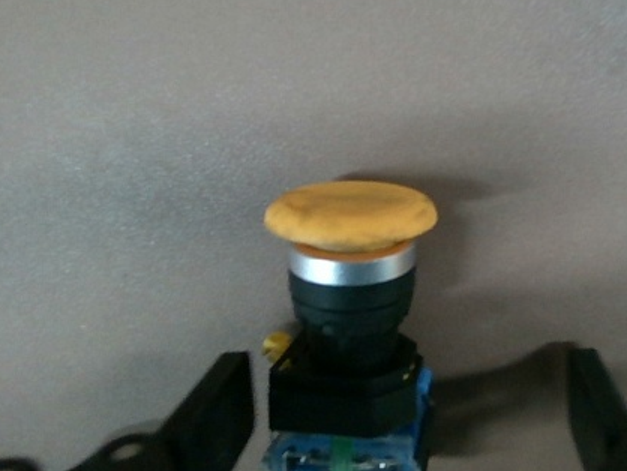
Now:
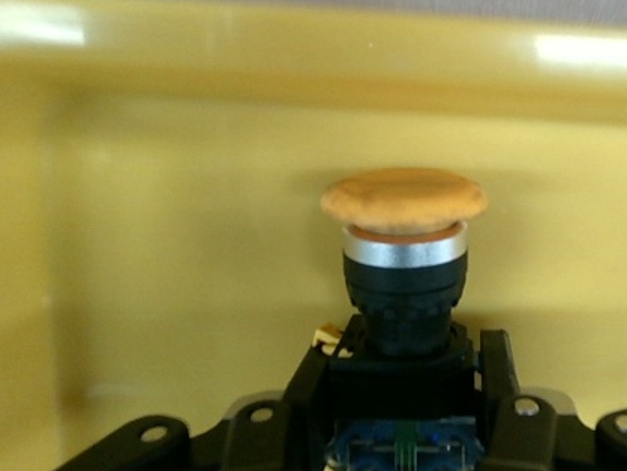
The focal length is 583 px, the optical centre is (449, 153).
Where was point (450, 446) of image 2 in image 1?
moved
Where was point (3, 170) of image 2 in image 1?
out of view
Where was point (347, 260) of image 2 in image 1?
moved
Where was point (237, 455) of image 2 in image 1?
on the gripper
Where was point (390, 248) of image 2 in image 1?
moved
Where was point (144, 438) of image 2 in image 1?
on the gripper
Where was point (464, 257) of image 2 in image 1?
moved
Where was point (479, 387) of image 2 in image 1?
on the gripper
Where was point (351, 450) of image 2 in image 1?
moved
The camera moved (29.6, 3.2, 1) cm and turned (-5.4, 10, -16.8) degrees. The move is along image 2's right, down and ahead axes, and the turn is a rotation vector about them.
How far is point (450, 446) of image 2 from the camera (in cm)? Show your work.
Same point in image 1: it moved, so can't triangulate
Estimated depth ~ 13.6 cm
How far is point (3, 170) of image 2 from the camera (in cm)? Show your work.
Same point in image 1: out of view, so can't triangulate
Estimated depth ~ 14.3 cm
